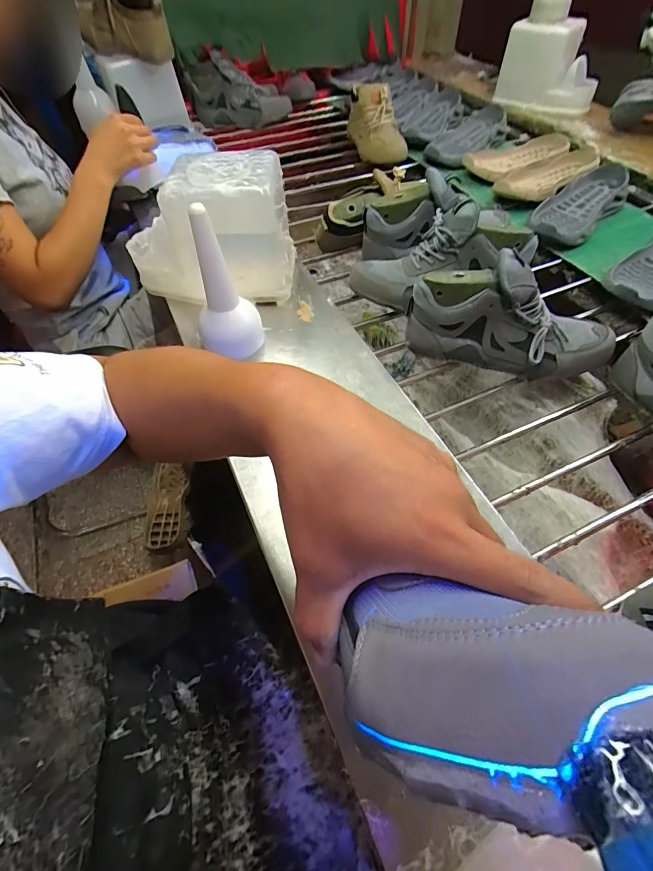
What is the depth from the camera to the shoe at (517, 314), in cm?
51.3
